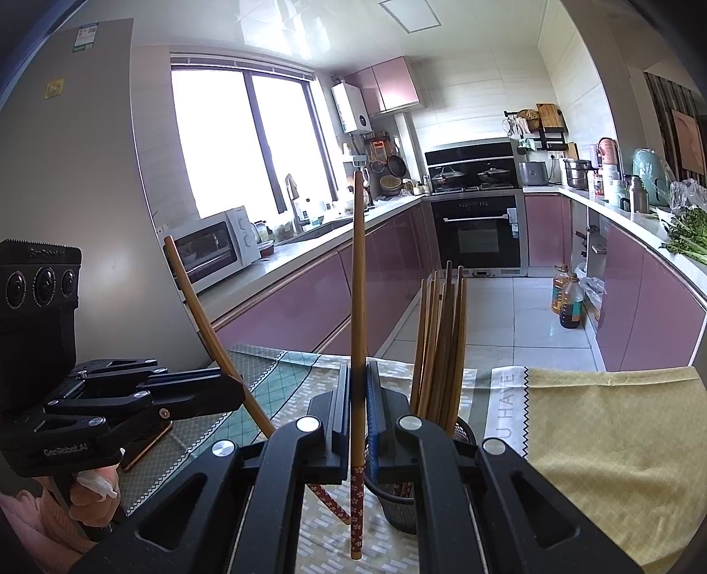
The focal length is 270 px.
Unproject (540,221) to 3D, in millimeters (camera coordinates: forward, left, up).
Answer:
(1718, -1468, 674)

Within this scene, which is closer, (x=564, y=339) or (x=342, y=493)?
(x=342, y=493)

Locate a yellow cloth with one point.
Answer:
[597, 441]

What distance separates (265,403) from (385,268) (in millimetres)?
1307

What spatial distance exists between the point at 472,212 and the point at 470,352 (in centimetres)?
121.0

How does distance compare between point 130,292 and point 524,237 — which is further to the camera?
point 524,237

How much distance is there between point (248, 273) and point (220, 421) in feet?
2.159

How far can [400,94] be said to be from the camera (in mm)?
1955

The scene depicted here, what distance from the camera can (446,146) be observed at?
2142 mm

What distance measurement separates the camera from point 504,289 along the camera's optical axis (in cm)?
192.4

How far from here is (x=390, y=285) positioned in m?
1.669

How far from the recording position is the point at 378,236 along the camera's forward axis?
5.015 feet

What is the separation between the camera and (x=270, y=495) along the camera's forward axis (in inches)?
1.96

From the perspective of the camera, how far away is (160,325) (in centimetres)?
46.3

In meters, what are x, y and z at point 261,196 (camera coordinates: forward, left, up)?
(1.603, 0.613, 0.721)

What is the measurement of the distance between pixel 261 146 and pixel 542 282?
238.0cm

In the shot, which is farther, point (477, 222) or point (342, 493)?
point (477, 222)

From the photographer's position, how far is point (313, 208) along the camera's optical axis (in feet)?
5.726
